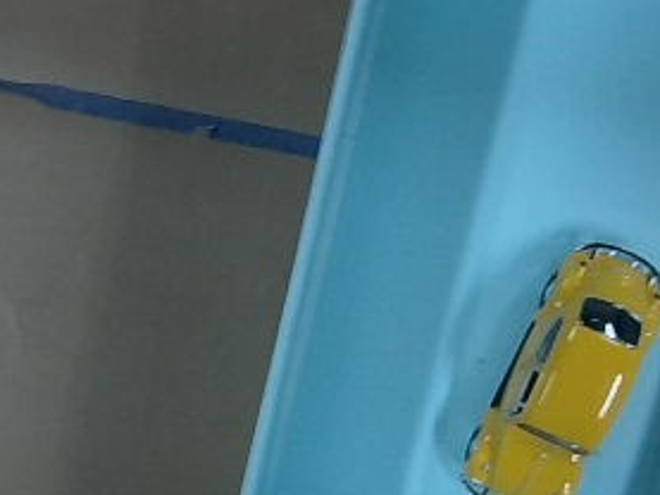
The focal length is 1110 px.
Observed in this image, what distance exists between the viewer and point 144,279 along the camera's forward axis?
1.600ft

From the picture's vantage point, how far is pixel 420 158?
0.470m

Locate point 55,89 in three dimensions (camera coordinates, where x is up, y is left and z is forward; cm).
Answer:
(6.8, 11.7, 47.6)

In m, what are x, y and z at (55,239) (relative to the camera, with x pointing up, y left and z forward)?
(0.004, 0.120, 0.487)

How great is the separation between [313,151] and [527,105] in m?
0.093

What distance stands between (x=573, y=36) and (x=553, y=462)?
7.02 inches

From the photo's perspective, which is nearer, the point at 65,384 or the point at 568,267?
the point at 568,267

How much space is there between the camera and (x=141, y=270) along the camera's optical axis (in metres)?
0.487

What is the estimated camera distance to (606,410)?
447mm

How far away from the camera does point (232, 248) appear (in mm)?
483

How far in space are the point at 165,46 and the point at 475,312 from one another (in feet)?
0.575

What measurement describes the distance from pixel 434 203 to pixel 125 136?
13.6 cm

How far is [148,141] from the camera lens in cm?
47.8

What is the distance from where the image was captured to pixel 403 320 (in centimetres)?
48.2

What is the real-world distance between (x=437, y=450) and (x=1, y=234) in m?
0.215

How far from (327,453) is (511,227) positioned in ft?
0.423

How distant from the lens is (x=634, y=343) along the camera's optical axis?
448 millimetres

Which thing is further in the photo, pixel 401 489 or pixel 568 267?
pixel 401 489

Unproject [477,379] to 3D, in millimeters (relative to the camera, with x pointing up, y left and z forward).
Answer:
(-58, -65, 487)

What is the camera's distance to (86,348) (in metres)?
0.494
